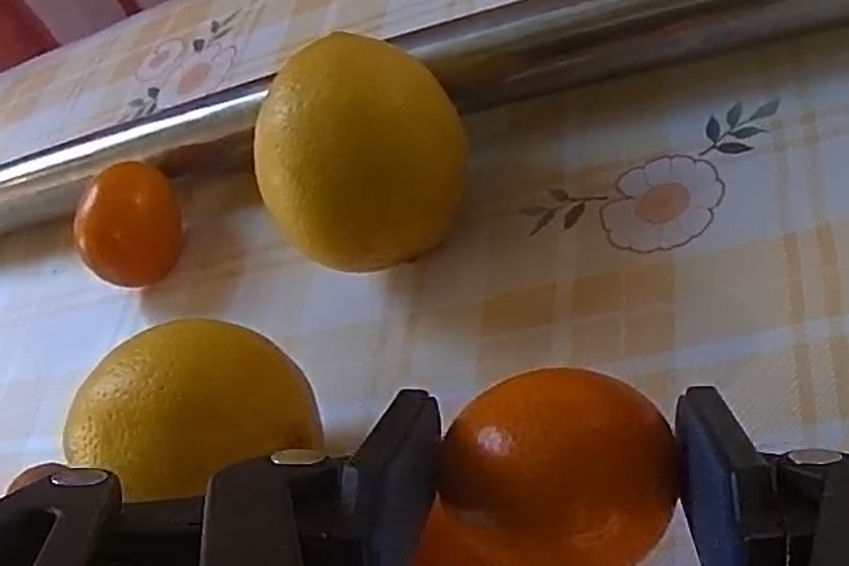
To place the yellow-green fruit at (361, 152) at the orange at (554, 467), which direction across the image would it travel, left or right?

right

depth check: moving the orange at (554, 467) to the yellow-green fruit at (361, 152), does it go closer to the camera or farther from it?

farther

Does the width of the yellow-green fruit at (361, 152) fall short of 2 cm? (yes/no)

no

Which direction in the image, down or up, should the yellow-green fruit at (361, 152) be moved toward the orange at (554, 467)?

down

